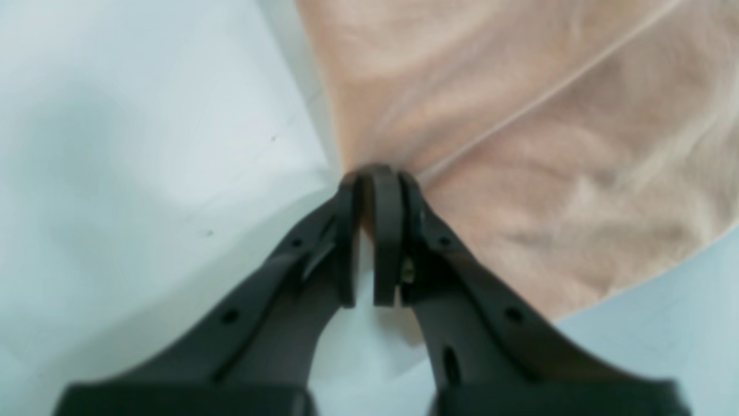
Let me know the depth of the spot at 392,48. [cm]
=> 11 cm
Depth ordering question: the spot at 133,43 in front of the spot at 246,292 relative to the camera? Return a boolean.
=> False
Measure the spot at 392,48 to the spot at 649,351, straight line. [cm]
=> 18 cm
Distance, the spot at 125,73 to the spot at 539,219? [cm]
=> 15 cm
